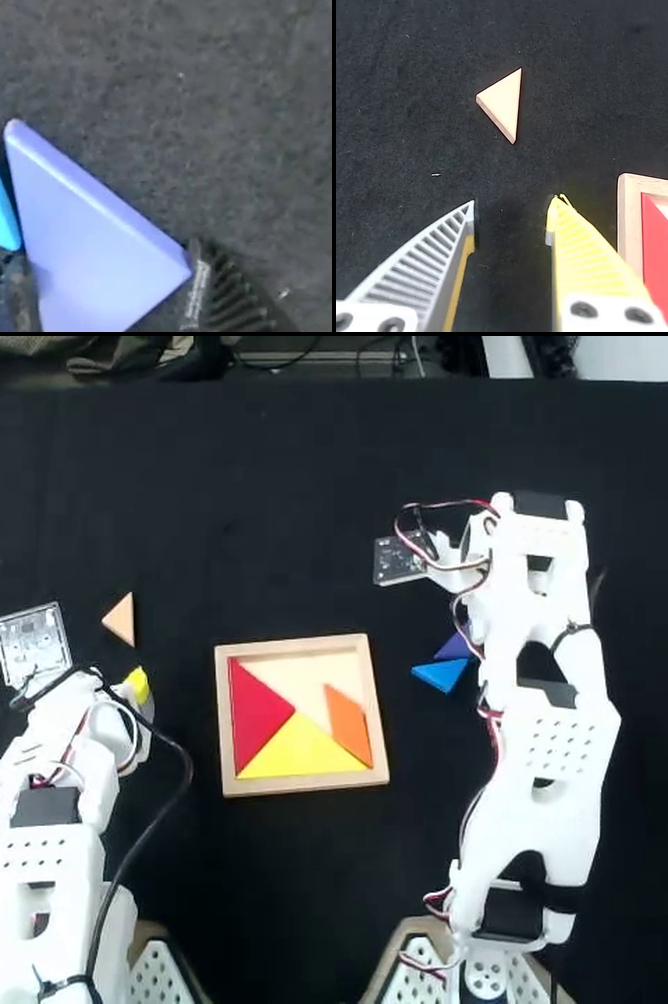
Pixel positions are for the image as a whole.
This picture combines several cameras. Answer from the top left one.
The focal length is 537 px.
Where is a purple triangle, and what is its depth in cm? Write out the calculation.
Location: (88, 244)
Edge pixels: (27, 254), (156, 227)
Size in pixels = √((156 − 27)² + (254 − 227)²) = 132 px
Actual size ≈ 2.9 cm
Depth = focal length × actual size ÷ size in pixels = 537 × 2.9 ÷ 132 = 11.8 cm
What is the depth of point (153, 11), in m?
0.097
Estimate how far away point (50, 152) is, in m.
0.110
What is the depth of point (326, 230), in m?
0.117
